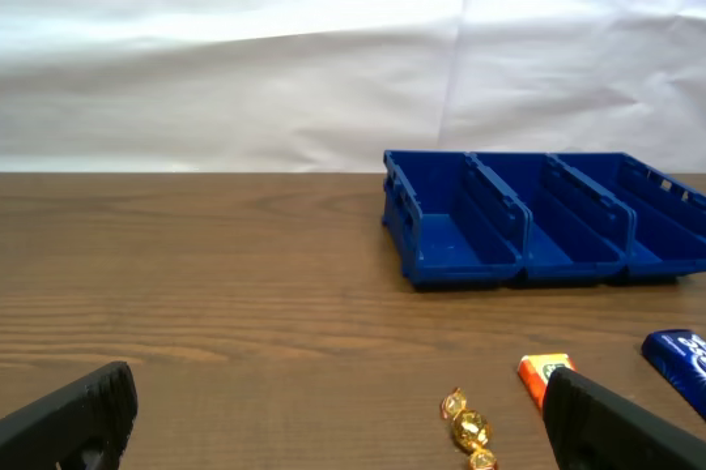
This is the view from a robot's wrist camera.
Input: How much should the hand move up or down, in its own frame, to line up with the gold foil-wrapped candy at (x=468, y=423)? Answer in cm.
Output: Down by 15.1 cm.
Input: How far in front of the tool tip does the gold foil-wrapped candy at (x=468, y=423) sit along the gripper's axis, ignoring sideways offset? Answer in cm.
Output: 12.1 cm.
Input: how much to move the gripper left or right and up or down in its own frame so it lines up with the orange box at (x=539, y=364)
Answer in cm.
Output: Right by 13.9 cm and down by 14.4 cm.
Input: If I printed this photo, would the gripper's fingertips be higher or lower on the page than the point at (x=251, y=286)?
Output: Lower.
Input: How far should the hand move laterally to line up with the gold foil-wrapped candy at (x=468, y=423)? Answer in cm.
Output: Right by 8.0 cm.
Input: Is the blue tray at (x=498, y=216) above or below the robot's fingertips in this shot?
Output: Above.
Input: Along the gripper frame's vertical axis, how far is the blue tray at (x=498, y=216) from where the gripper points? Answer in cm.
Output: Down by 9.0 cm.
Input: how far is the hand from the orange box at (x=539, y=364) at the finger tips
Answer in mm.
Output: 261 mm.
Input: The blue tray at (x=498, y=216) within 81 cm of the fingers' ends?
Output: Yes.
